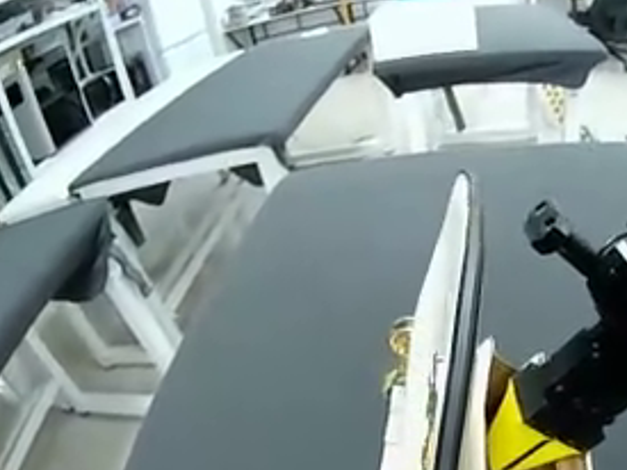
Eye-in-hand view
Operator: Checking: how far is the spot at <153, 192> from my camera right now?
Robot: 1.44m
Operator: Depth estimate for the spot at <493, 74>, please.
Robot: 1.35m
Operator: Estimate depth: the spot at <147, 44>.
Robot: 4.47m
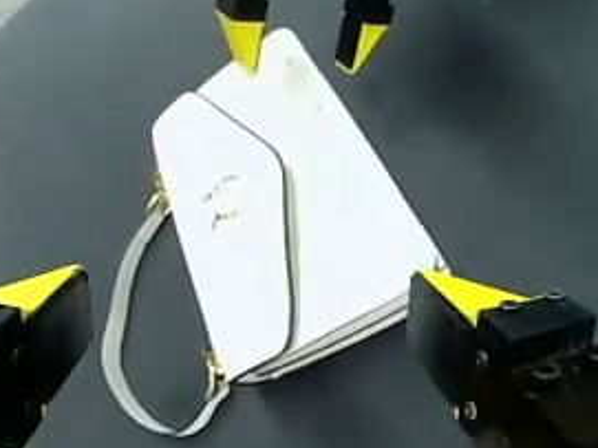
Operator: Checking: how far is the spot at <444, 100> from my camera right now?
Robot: 0.31m
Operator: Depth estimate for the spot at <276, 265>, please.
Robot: 0.25m
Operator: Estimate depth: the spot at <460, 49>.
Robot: 0.32m
